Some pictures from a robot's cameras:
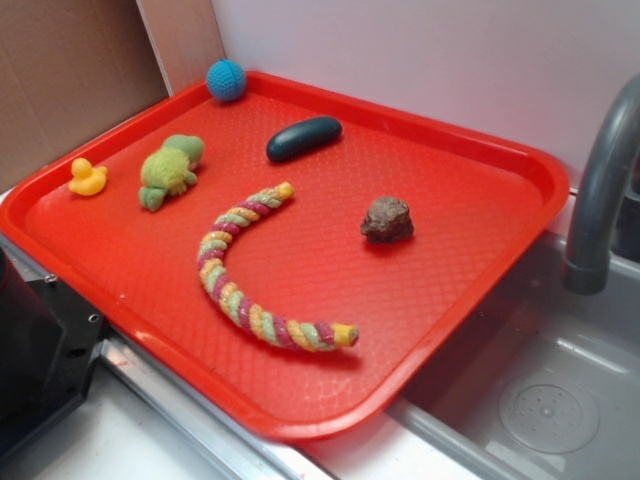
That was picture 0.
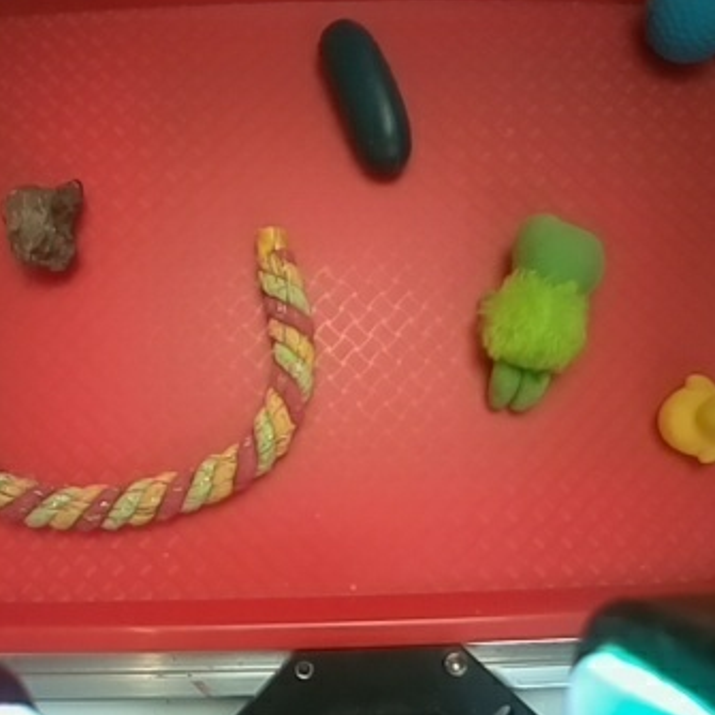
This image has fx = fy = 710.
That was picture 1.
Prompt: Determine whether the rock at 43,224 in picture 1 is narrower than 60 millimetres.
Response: yes

